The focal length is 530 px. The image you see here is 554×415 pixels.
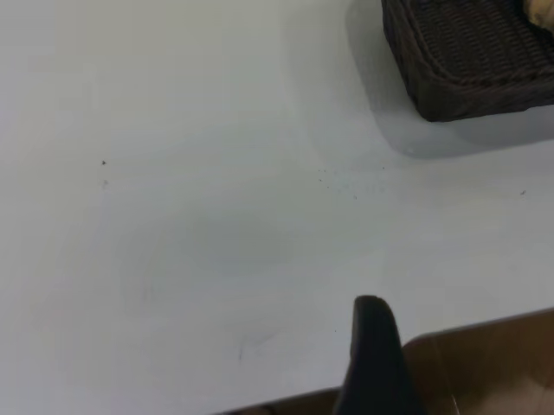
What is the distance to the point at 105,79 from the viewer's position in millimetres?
515

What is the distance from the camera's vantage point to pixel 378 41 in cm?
54.4

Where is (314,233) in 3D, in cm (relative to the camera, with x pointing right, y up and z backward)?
(2.7, -1.7, -45.0)

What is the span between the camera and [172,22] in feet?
1.80

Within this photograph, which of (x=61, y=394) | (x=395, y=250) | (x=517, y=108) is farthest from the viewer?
(x=517, y=108)

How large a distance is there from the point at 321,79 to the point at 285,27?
0.250ft

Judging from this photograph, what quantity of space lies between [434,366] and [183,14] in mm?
417

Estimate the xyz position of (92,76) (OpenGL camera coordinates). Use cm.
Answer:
(-18.4, 13.3, -51.5)

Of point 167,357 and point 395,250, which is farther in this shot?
point 395,250

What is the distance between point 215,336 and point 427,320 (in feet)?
0.55

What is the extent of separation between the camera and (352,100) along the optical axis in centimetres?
51.2

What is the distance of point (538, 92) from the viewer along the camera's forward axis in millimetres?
432

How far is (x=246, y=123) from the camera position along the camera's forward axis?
1.633 feet

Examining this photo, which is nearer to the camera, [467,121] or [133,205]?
[133,205]

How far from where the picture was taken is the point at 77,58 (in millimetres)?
524

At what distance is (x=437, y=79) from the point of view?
403mm

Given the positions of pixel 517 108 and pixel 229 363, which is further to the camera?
pixel 517 108

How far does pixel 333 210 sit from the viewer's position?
46.1cm

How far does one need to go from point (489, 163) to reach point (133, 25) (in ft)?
1.23

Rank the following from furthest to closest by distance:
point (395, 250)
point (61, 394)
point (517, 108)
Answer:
point (517, 108) → point (395, 250) → point (61, 394)

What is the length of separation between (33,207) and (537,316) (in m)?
0.43

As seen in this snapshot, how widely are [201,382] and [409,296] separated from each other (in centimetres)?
17.7

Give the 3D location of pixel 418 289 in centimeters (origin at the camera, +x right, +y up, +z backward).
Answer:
(11.0, -6.2, -43.3)
